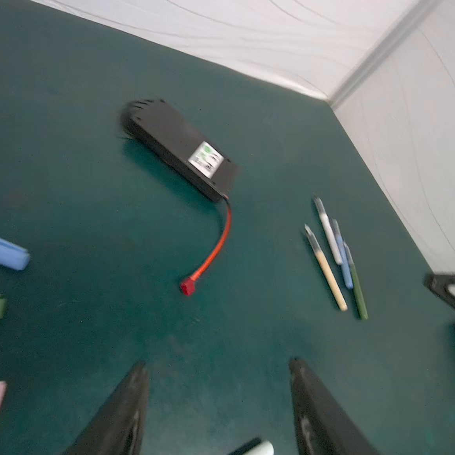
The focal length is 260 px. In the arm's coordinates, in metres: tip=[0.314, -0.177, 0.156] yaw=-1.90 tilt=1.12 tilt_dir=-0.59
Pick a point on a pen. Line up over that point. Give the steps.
Pen: at (310, 234)
Spot straight below the gripper: (121, 400)
Offset right in the picture ≈ 0.243 m
Offset up in the picture ≈ 0.205 m
Picture right, in the arm's axes = (cos(yaw), sin(yaw)) = (cos(-1.90), sin(-1.90)) = (-0.323, -0.946)
Picture up, in the arm's axes = (-sin(yaw), cos(yaw)) = (0.946, -0.323)
Move = offset right × picture right + offset up × picture up = 0.243 × (-0.323, -0.946) + 0.205 × (0.946, -0.323) = (0.115, -0.296) m
Target = tip + move = (0.314, -0.177) + (0.115, -0.296) = (0.429, -0.473) m
Length of the move = √(0.115² + (-0.296)²) = 0.318 m
Lined up before moving (within 0.02 m)? 0.318 ≥ 0.02, so no
